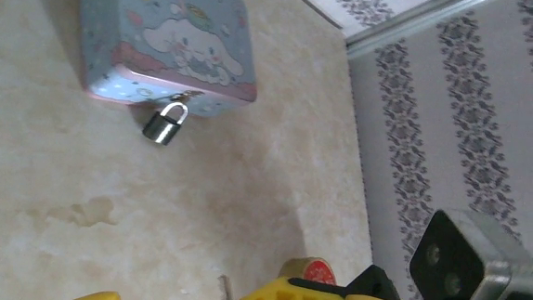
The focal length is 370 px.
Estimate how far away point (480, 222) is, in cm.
15.5
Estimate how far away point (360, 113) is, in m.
0.86
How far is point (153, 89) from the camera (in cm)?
34.3
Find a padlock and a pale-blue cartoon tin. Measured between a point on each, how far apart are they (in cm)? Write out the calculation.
Padlock: pixel (164, 123), depth ≈ 37.5 cm
Pale-blue cartoon tin: pixel (171, 32), depth ≈ 33.6 cm
Offset in the image plane ≈ 8.0 cm
Depth offset = 37.5 - 33.6 = 3.9 cm
Total distance = sqrt(offset in the image plane^2 + depth offset^2) = sqrt(8.0^2 + 3.9^2) = 8.9 cm
